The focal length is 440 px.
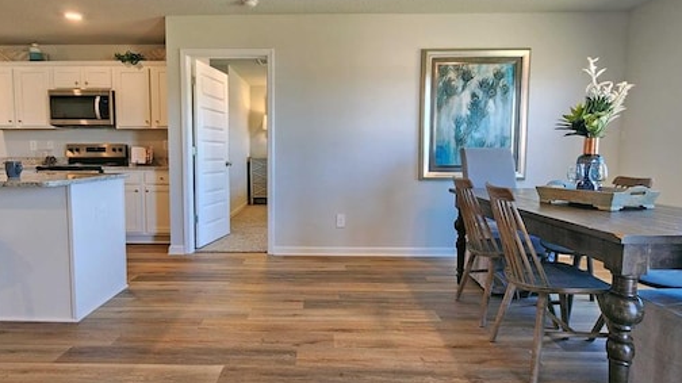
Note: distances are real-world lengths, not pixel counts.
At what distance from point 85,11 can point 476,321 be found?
4132 millimetres

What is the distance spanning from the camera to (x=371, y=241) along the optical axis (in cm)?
440

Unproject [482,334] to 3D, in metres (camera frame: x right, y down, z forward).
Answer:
(0.78, 0.79, 2.47)

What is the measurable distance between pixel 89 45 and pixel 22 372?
4.31 metres

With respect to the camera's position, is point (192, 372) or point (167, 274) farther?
point (167, 274)

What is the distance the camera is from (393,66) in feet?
14.0

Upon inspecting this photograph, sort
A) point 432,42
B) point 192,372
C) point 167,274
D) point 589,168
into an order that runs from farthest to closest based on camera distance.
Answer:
point 432,42 → point 167,274 → point 589,168 → point 192,372

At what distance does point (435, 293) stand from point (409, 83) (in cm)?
206

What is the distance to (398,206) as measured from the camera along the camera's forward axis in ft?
14.4

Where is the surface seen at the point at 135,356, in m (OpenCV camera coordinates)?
(-1.01, 0.81, 2.10)

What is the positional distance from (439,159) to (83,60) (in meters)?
4.23

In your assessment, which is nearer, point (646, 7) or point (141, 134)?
point (646, 7)

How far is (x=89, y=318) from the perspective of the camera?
8.43 ft

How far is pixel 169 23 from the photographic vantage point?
13.7 ft

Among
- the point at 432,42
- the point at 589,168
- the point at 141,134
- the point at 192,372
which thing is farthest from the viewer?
the point at 141,134

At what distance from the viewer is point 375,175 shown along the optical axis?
4.35m

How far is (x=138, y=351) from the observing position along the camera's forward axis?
2.16 meters

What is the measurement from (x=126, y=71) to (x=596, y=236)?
4.71 meters

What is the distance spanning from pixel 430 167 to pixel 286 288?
1.93 metres

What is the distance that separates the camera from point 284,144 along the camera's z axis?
4276 millimetres

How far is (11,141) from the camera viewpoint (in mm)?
5060

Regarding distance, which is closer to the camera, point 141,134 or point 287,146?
point 287,146

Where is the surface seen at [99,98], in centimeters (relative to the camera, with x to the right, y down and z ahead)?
(-261, -101, 465)
